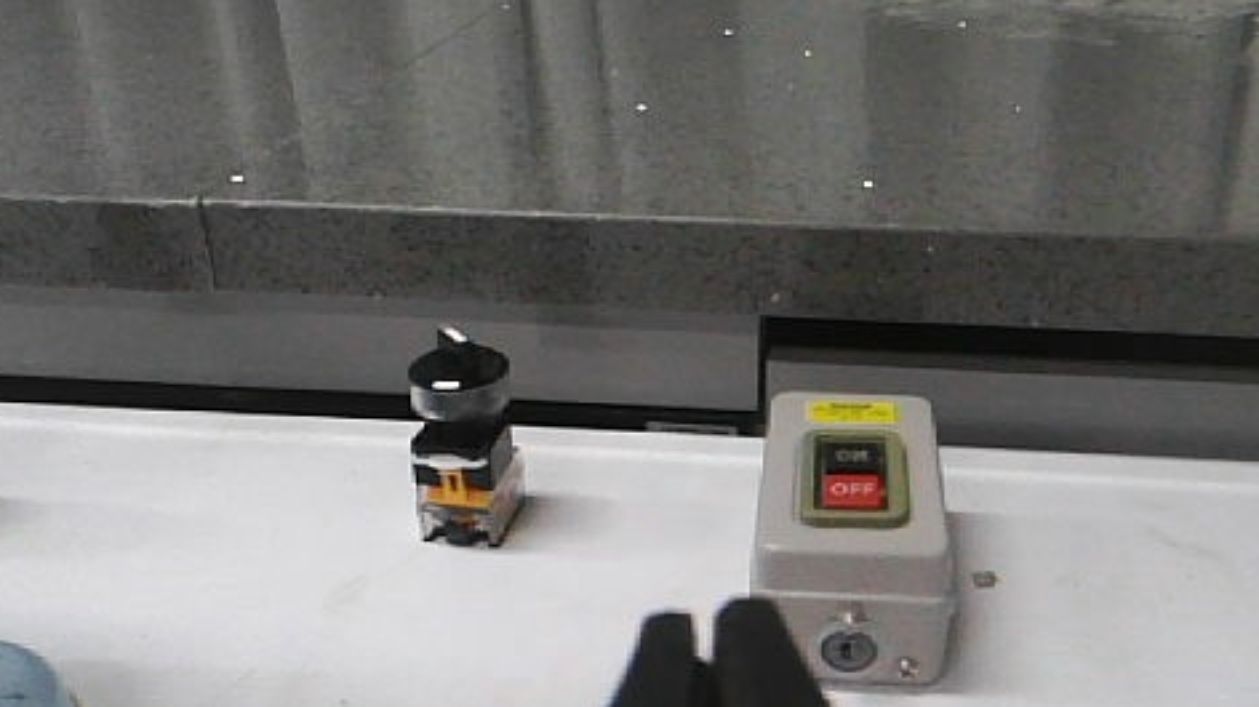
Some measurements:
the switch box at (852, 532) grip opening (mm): 55
